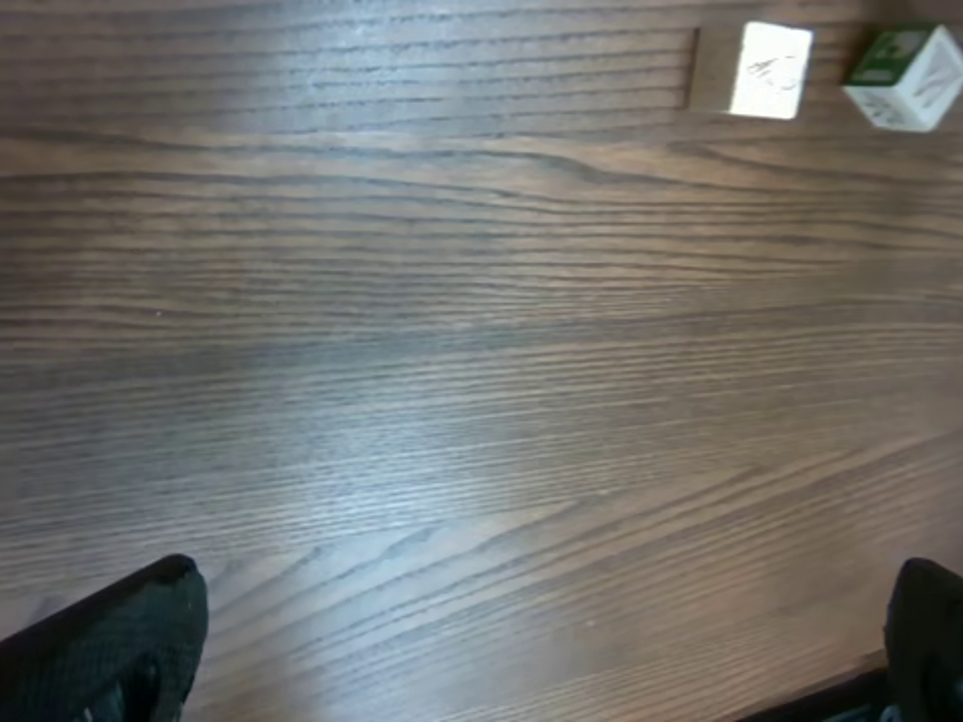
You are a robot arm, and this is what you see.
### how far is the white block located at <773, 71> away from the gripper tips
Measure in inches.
~8.4 in

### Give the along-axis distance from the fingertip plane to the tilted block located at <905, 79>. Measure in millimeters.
~208 mm

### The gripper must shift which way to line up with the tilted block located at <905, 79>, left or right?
right

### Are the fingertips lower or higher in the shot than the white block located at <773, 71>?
lower

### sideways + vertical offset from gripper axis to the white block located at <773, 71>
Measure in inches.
3.4 in right and 2.5 in up

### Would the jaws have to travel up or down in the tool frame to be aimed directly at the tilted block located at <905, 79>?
up

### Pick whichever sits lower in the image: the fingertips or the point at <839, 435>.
the fingertips

